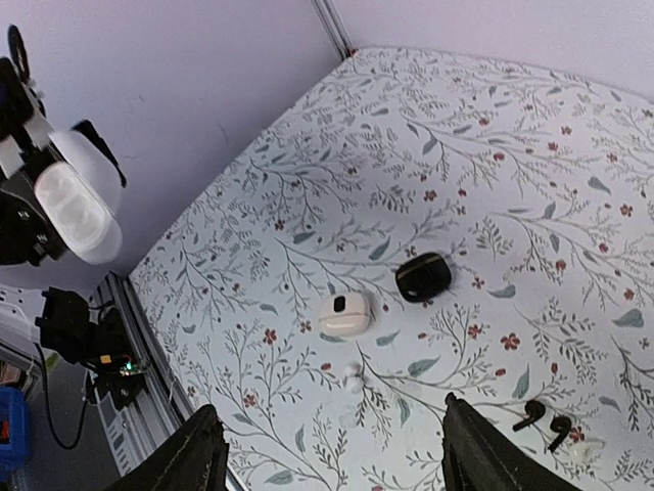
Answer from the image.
**Question:** What's the straight distance from the black earbuds at column 536, row 411 over to the black case at column 424, row 277?
A: 0.30 meters
B: 0.57 meters
C: 0.16 meters
D: 0.09 meters
**Answer:** C

**Question:** Tell me which of the closed white case at column 344, row 314 and pixel column 118, row 412 sits nearer to the lens.
A: pixel column 118, row 412
B: the closed white case at column 344, row 314
**Answer:** B

**Question:** What distance separates the black earbuds at column 536, row 411 from the camera?
A: 0.05 meters
B: 0.11 meters
C: 0.02 meters
D: 0.22 meters
**Answer:** D

**Question:** Work out whether pixel column 562, row 199 or pixel column 581, row 320 is the more distant one.
A: pixel column 562, row 199
B: pixel column 581, row 320
**Answer:** A

**Question:** How far does the black case at column 424, row 277 lie from the point of view of this shot?
A: 0.15 meters
B: 0.32 meters
C: 1.42 meters
D: 0.68 meters
**Answer:** B

**Question:** How long would a straight line from pixel column 581, row 320 to the closed white case at column 344, row 314 be?
A: 0.12 meters
B: 0.23 meters
C: 0.44 meters
**Answer:** B

**Question:** Tell which is farther away: pixel column 227, row 48 or pixel column 388, row 350.
A: pixel column 388, row 350
B: pixel column 227, row 48
**Answer:** B

